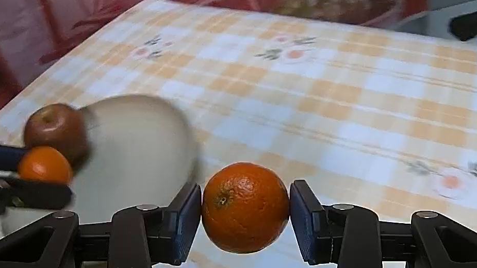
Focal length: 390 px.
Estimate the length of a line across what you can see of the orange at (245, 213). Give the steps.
Physical size ≈ 3.4 cm
Edges: (245, 163), (245, 252)
Size in pixels = 252 − 163 = 89 px
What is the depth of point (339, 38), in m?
0.435
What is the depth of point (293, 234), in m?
0.253
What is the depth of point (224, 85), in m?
0.408
